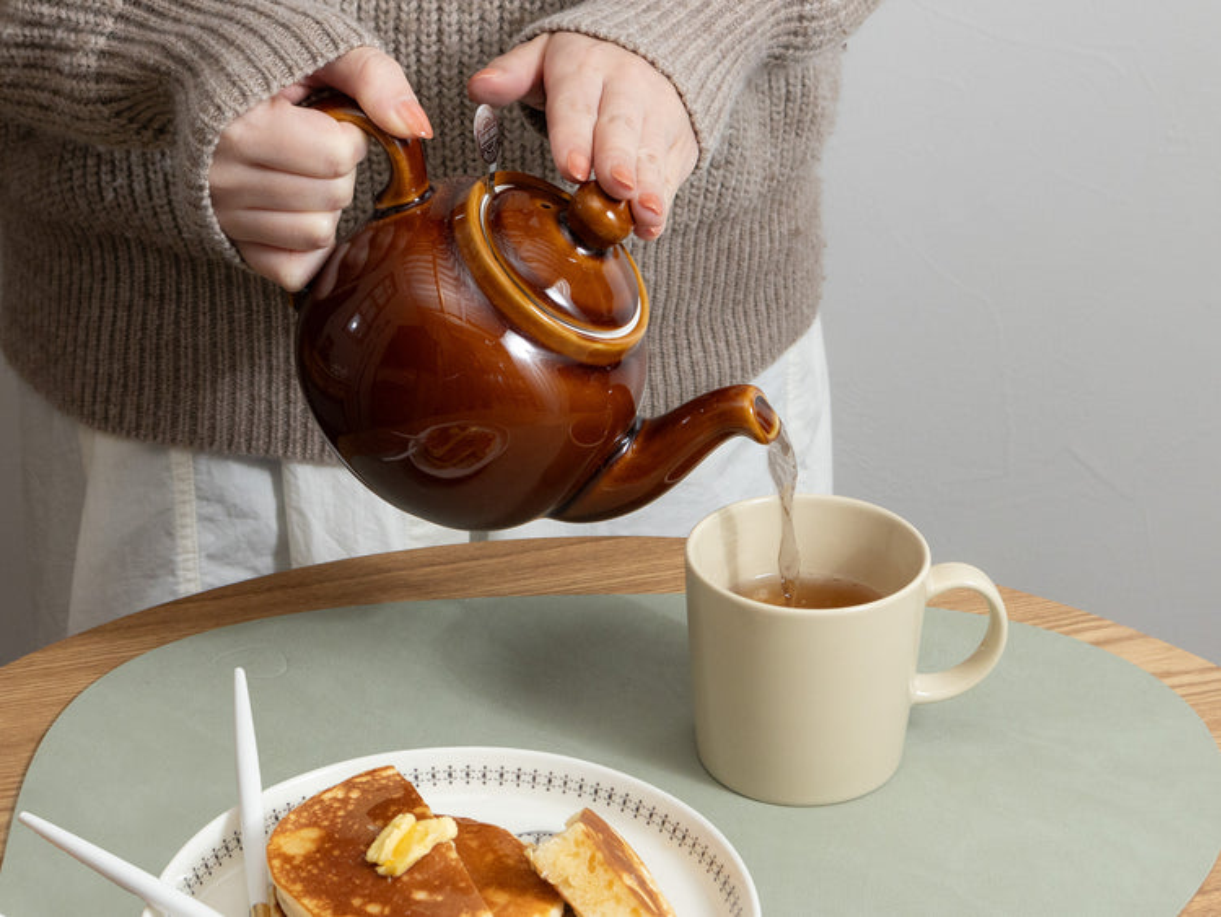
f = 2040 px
- distance the cream ceramic mug at <818, 660> and the teapot spout at <671, 451>
- Close to 9.4 centimetres.
- Estimate the true distance between the teapot lid at <555, 264> and the pat of butter at <407, 842>.
- ~20.4 centimetres
- Compute the depth of the teapot lid at <555, 264> in camera coordinates.
- Maybe 71.2 centimetres.
- What depth does the camera see the brown glazed teapot at <495, 354> at?
- It's 70.7 centimetres away.
- Estimate how far from the lens the pat of butter at <407, 842> is.
- 67.5 centimetres or so.
- Is the camera more than 200 centimetres away from the cream ceramic mug at <818, 660>? Answer yes or no.
- No.
- Let me know how far beyond point <345, 92> point <702, 193> sits along the viewing direction.
- Looks like 25.4 centimetres.
